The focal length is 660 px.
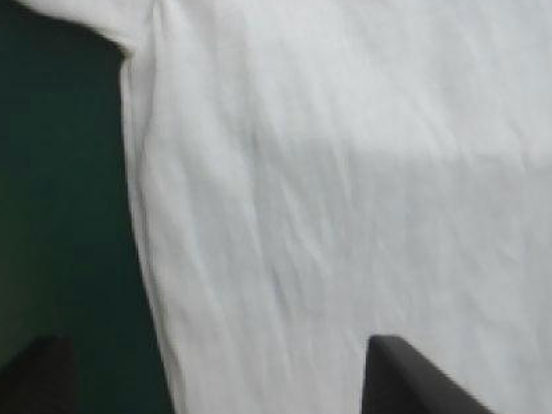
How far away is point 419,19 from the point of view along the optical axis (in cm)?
17.3

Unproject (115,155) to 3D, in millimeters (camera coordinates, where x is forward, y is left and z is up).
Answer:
(175, 43, 14)

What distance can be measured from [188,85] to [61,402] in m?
0.093

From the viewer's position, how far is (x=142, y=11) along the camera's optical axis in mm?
169

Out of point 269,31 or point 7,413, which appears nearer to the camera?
point 7,413

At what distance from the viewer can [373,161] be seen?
17.5 cm

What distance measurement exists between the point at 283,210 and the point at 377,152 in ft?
0.095

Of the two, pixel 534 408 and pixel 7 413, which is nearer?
pixel 7 413

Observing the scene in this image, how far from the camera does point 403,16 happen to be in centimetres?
17.4

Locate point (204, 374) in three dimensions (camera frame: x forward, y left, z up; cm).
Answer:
(17.8, 2.0, -4.6)

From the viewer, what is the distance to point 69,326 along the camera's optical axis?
177 millimetres

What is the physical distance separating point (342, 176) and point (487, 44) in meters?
0.049

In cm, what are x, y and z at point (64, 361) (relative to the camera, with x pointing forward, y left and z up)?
(10.9, 3.6, -2.6)

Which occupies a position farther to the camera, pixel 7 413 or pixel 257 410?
pixel 257 410

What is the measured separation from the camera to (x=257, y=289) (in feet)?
0.579

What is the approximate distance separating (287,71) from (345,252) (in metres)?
0.049

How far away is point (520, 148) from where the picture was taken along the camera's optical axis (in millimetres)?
179

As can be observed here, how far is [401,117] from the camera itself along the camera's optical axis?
6.91 inches

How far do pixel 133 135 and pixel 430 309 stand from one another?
0.090 m

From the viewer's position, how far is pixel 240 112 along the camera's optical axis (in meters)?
0.170

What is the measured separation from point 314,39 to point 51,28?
2.74 inches
